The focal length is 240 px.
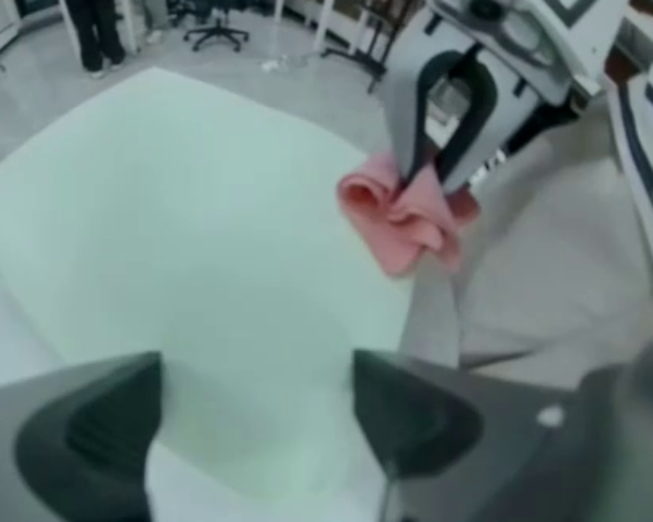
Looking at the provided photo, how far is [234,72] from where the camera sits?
1.490 m

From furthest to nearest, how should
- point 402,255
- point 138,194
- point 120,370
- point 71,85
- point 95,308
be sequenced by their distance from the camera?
point 71,85 → point 402,255 → point 138,194 → point 95,308 → point 120,370

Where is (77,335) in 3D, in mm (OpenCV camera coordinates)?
(-103, 36, 67)

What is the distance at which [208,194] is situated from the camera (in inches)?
4.31

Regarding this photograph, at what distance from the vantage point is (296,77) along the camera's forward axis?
172.1cm

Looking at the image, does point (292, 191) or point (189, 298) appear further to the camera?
point (292, 191)

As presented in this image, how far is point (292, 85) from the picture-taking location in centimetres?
163.2

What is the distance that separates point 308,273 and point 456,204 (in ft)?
0.435

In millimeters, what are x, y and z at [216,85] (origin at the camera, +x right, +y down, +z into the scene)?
(-725, -1278, 1350)

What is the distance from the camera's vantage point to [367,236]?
143mm

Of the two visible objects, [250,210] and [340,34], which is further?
[340,34]

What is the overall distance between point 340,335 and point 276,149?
10.9 centimetres

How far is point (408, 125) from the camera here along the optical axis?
14.0cm

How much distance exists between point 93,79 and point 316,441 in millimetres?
2403

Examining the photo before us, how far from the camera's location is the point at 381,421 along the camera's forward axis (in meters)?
0.076

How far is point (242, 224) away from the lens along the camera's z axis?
0.111 meters

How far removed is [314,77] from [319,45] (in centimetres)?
73.5

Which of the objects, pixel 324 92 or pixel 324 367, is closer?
pixel 324 367

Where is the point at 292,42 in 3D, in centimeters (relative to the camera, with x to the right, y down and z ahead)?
(-23.2, -244.4, 209.7)

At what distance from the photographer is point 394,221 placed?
0.500 feet

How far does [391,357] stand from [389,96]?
0.474 feet

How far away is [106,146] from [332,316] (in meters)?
0.161

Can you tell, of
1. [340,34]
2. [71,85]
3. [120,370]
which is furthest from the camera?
[340,34]
